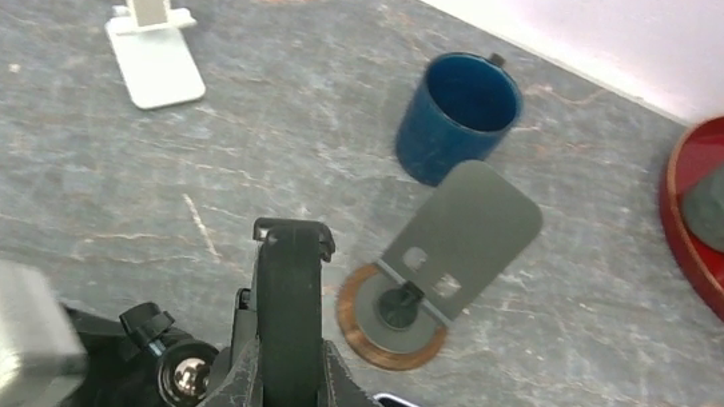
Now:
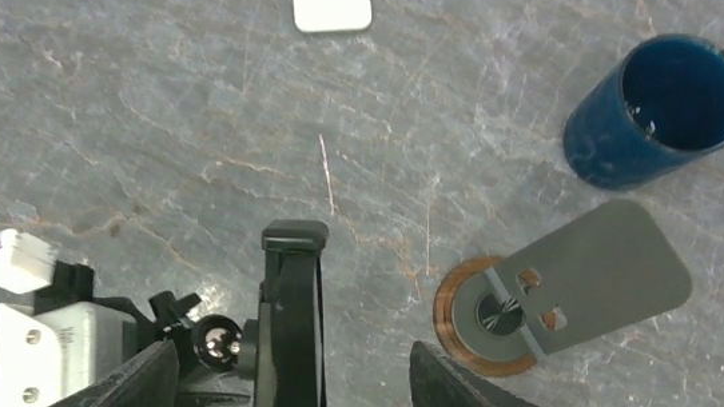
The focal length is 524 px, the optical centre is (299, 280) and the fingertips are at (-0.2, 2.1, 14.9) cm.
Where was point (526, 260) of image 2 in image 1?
[408, 241]
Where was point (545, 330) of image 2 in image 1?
[443, 297]
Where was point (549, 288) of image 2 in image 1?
[434, 260]
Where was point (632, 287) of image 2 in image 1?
[499, 231]
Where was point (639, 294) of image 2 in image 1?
[504, 236]
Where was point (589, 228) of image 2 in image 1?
[448, 196]
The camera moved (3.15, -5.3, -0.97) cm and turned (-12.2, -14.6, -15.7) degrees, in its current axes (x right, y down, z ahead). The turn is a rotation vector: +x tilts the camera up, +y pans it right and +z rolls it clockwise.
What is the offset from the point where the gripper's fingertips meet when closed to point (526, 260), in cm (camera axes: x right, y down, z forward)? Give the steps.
Same point in image 1: (408, 241)
Lens distortion: small
With the camera's turn undone = (408, 241) rotated by (12.2, 14.6, 15.7) degrees = (588, 172)
Shift in y = 172 - 260 = -88 px
Pixels from centre = 172 - 280 = -108 px
Depth = (focal length * move down - pixels from centre * move ahead) / shift = (524 * (-5.3) - (-108) * (-0.97)) / (-88) = (-2777.2 - 104.76) / (-88) = -2881.96 / (-88) = 32.7 cm
Right of the camera = (x - centre x) * depth / focal length = (526 - 299) * 32.7 / 524 = 14.2 cm
Down from the camera = (y - centre y) * depth / focal length = (260 - 280) * 32.7 / 524 = -1.2 cm
Offset = (right, down, depth) - fingertips = (14.2, -1.2, 32.7) - (-0.2, 2.1, 14.9) = (14.4, -3.3, 17.8) cm
Between the fingers? no
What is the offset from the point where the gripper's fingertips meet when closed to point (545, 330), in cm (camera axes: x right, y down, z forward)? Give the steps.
Same point in image 1: (443, 297)
Lens distortion: small
With the camera's turn undone = (443, 297) rotated by (12.2, 14.6, 15.7) degrees = (606, 244)
Shift in y = 244 - 330 = -86 px
Pixels from centre = 244 - 280 = -36 px
Depth = (focal length * move down - pixels from centre * move ahead) / shift = (524 * (-5.3) - (-36) * (-0.97)) / (-86) = (-2777.2 - 34.92) / (-86) = -2812.12 / (-86) = 32.7 cm
Right of the camera: about 15.5 cm
Down from the camera: about 3.2 cm
Offset = (right, down, depth) - fingertips = (15.5, 3.2, 32.7) - (-0.2, 2.1, 14.9) = (15.7, 1.1, 17.8) cm
Between the fingers? no
